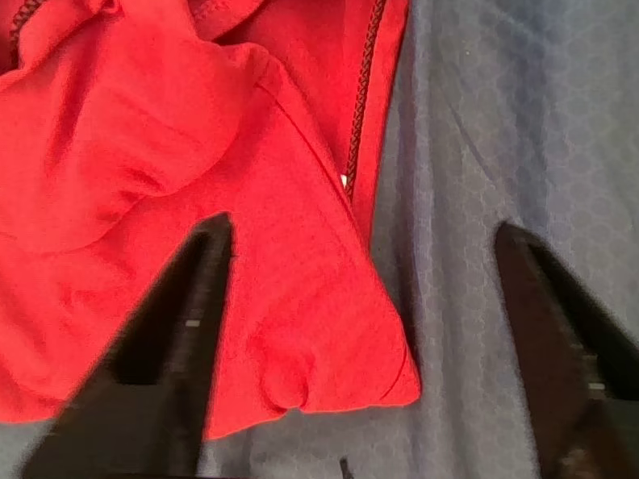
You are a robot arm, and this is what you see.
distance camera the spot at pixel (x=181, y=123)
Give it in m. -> 0.168 meters
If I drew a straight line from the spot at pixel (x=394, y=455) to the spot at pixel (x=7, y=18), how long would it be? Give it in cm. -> 22.3 centimeters
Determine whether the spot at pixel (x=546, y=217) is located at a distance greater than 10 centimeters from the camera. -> yes
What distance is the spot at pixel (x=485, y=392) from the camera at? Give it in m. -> 0.194 meters
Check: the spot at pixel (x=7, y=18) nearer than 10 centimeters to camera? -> no
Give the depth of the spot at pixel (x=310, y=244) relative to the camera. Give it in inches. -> 7.1 inches
